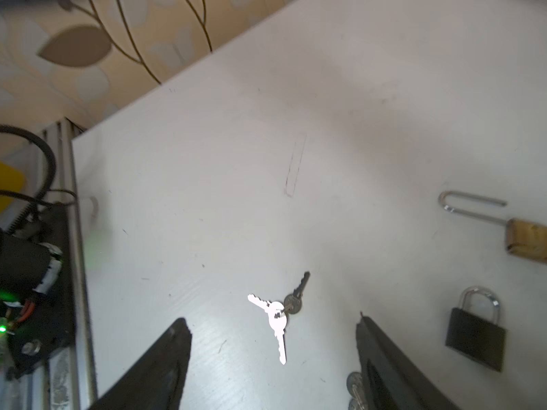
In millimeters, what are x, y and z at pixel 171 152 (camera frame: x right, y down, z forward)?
(-155, -75, 347)

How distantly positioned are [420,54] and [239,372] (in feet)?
1.403

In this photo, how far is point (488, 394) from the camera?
16.4 cm

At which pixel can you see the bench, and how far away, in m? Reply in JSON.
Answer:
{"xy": [257, 142], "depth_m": 0.316}

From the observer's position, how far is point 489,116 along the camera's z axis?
25.5 centimetres

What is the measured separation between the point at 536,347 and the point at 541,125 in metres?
0.209

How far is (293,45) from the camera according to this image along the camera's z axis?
39.6cm

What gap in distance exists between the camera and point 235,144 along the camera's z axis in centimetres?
32.5

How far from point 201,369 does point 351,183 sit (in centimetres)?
22.7

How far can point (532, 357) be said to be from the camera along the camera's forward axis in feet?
0.546

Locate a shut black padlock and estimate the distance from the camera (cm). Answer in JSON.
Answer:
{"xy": [475, 339], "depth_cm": 17.1}

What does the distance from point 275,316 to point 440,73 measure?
0.347 m

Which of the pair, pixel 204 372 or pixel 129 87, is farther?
pixel 129 87

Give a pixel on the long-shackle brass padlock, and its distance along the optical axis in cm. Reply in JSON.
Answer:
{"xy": [531, 241], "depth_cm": 18.8}

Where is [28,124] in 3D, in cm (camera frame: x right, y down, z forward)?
(-46.6, -14.4, 43.5)

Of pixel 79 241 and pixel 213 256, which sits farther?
pixel 79 241

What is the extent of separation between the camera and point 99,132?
41.4 cm

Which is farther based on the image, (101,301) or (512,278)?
(101,301)

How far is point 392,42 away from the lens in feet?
1.130

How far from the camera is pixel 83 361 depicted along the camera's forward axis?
0.778 ft
